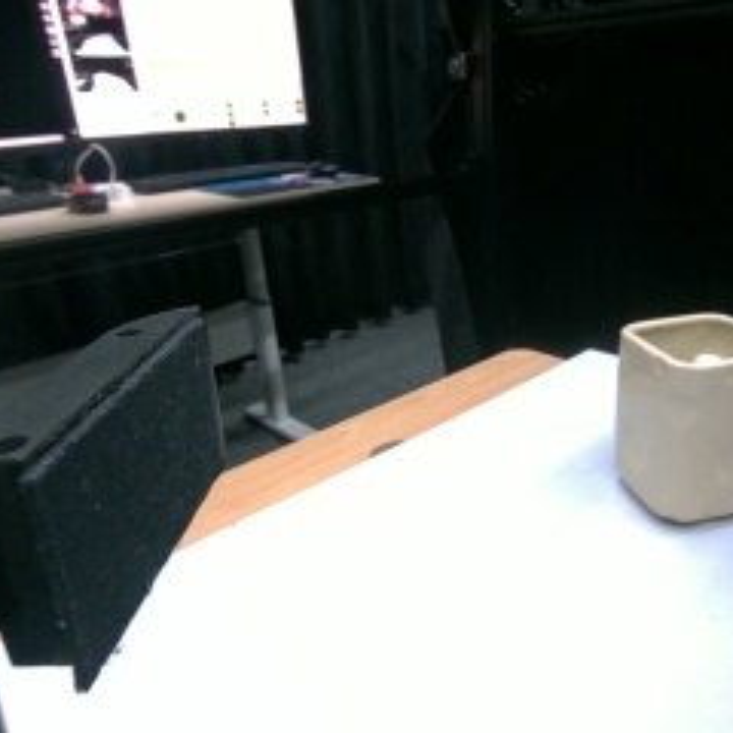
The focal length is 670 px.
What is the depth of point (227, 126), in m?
1.717
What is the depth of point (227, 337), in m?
1.903
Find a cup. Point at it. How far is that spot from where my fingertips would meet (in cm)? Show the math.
Where the fingertips would meet: pixel (522, 379), depth ≈ 11.2 cm
Cup: pixel (703, 413), depth ≈ 37.0 cm
Ahead = object depth - fingertip depth = 37.0 - 11.2 = 25.8 cm
Right of the fingertips ≈ 12.4 cm
Down from the fingertips ≈ 2.4 cm
Distance = √(ahead² + right² + down²) = √(25.8² + 12.4² + 2.4²) = 28.7 cm
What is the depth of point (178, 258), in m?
2.119
